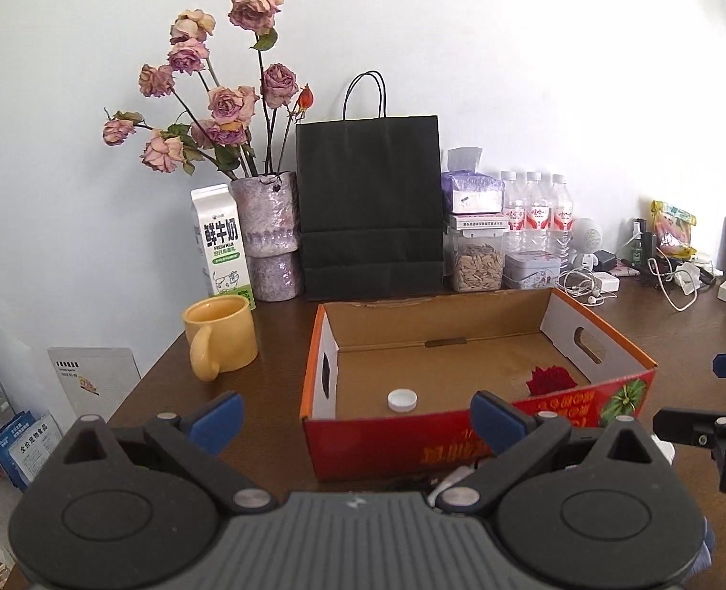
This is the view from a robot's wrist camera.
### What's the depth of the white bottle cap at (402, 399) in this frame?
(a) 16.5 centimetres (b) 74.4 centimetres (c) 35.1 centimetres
c

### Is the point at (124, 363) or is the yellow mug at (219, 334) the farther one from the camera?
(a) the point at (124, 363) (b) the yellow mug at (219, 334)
a

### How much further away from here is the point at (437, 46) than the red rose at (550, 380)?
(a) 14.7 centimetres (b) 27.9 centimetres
b

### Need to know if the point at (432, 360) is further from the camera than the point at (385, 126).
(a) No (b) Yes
a

